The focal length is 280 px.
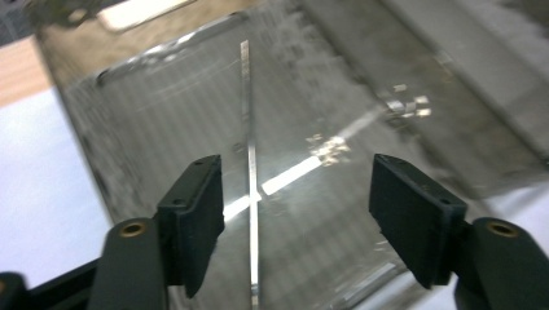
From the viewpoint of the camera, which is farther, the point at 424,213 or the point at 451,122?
the point at 451,122

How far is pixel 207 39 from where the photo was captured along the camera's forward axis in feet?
0.861

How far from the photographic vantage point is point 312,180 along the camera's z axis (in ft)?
0.699

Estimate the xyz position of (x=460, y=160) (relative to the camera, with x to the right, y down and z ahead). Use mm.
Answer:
(125, 4, 188)

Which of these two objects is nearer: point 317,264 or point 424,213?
point 424,213

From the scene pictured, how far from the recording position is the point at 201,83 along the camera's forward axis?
0.801 ft

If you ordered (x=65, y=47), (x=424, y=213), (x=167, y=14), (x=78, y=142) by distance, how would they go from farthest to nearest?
1. (x=167, y=14)
2. (x=65, y=47)
3. (x=78, y=142)
4. (x=424, y=213)

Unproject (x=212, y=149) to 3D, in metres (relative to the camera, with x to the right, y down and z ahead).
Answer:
(-0.048, -0.005, 0.221)

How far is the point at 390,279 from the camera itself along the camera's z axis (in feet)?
0.621

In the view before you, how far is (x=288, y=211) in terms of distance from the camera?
20.4cm

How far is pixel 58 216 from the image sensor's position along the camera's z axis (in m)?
0.200

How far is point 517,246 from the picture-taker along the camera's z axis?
0.060 m

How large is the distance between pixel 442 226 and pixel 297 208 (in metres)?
0.140

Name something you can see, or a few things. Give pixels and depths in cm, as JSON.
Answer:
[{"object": "straw", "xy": [250, 194], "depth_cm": 20.8}]

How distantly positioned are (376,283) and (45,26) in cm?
28.5

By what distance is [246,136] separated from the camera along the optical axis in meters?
0.226

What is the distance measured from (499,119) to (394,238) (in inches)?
4.39

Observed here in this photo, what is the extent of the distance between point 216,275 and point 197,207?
0.136 meters
